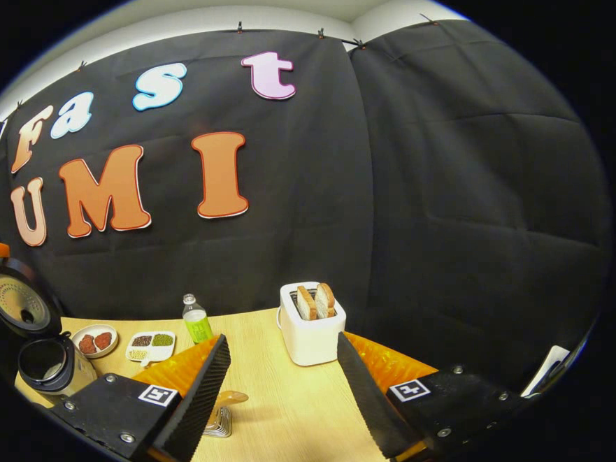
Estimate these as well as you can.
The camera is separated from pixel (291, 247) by 78 centimeters.
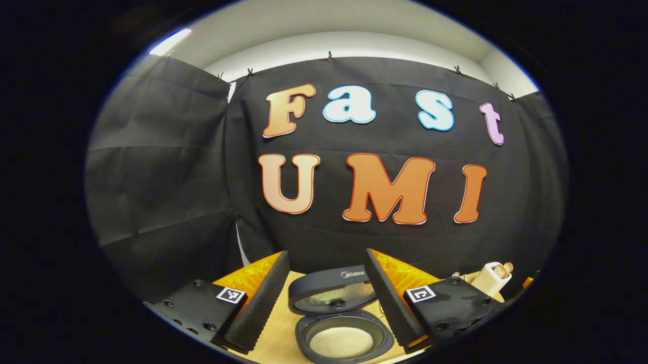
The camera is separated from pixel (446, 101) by 50 centimeters.
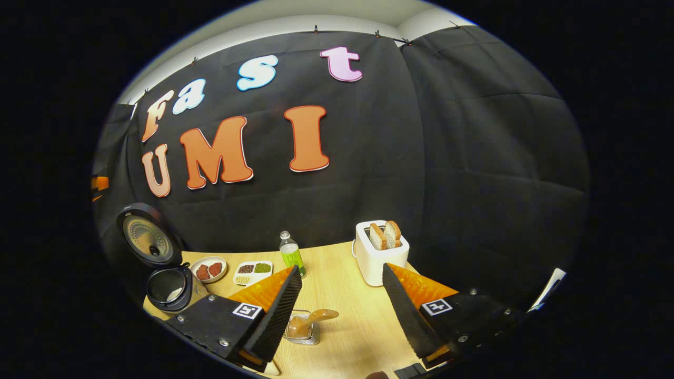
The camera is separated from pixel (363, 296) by 40 centimeters.
